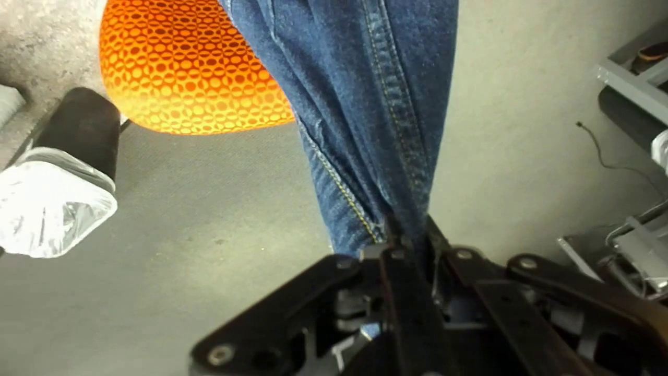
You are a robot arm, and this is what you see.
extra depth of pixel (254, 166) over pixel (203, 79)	1.33 meters
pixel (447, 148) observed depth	2.04 meters
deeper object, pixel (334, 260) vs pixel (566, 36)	Pixel (566, 36)
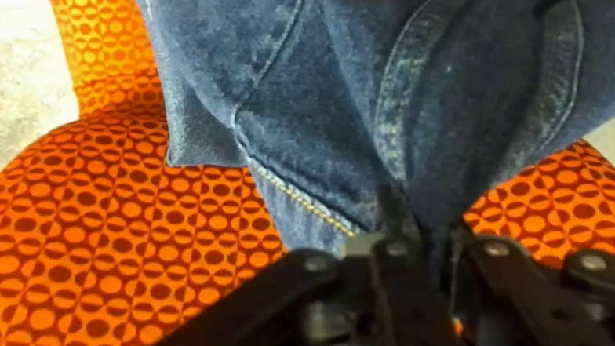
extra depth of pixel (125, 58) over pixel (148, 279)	0.20 meters
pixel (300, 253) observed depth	0.12 meters
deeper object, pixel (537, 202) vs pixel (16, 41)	Pixel (16, 41)
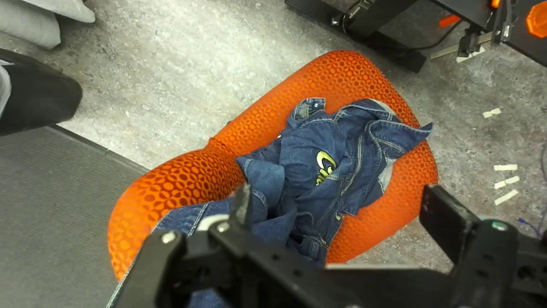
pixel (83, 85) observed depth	1.30 meters
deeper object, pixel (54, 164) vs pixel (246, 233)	Pixel (54, 164)
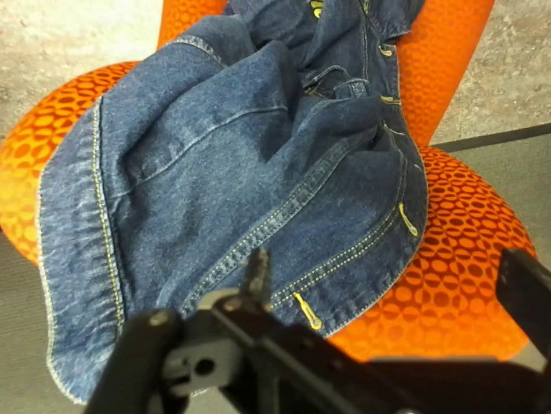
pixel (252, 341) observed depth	0.10 meters
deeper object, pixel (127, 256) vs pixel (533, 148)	Pixel (533, 148)
